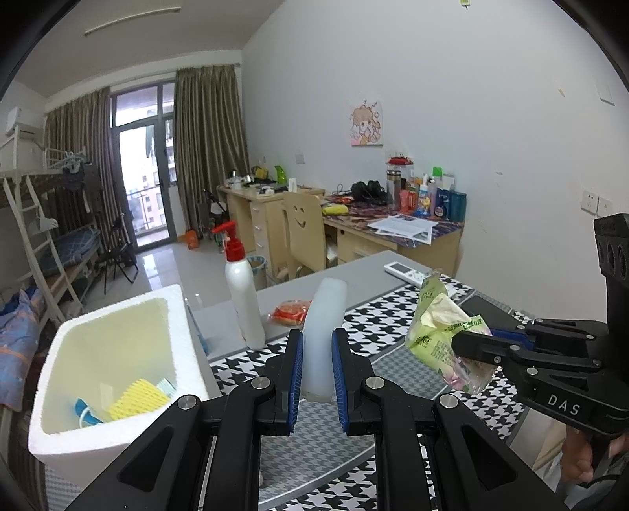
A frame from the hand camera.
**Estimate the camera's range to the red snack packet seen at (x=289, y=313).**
About 16.5 inches.

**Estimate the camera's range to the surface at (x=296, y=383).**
About 3.4 inches.

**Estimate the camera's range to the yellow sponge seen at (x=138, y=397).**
About 6.9 inches.

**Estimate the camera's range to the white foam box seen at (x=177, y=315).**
About 7.2 inches.

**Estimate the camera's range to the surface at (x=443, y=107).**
About 34.7 inches.

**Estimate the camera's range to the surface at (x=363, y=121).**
About 53.2 inches.

